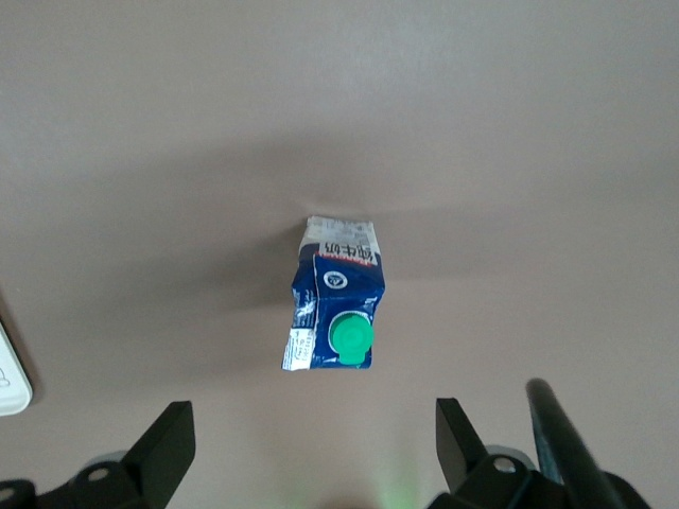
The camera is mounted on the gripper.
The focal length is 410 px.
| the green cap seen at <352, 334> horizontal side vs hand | right |
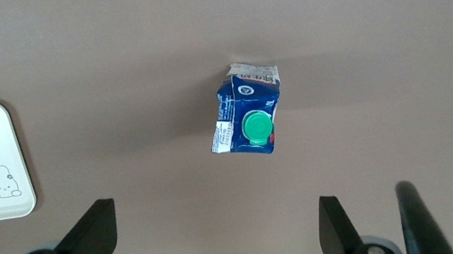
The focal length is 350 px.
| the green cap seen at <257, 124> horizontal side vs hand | right |
